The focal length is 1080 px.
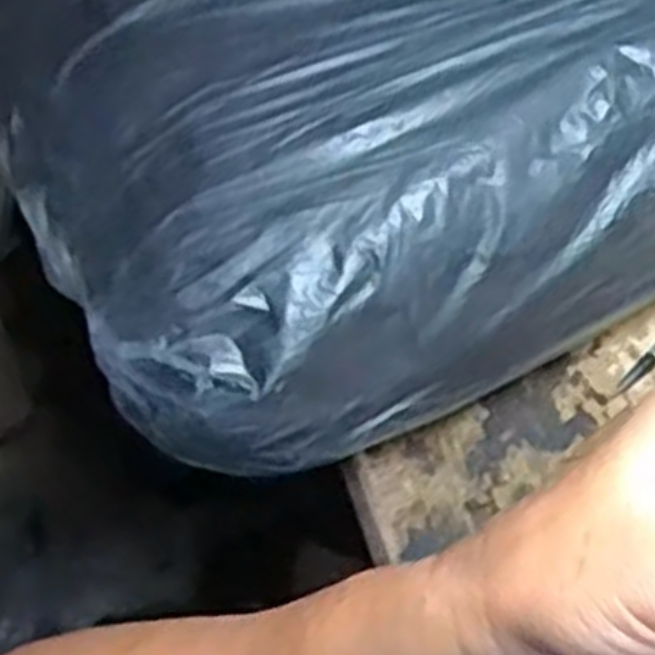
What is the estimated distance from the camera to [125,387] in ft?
1.57

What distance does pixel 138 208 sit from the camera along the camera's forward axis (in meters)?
0.49

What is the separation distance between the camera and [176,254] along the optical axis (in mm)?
466

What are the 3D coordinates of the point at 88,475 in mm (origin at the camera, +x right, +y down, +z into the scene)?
(-265, 169, 1276)

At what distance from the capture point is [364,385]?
0.47 metres

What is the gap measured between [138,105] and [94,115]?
25mm

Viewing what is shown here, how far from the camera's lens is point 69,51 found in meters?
0.54

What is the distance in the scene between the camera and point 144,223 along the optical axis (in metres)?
0.48

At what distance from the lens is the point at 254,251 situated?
0.46 meters

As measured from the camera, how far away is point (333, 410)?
469 mm

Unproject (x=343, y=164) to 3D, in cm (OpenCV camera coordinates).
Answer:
(0.8, -6.9, 46.6)

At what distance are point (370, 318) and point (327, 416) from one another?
0.156ft

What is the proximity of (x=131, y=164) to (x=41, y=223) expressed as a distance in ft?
0.24

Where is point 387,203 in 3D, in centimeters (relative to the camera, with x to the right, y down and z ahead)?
(2.6, -5.2, 45.5)

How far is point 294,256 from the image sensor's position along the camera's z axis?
1.479ft
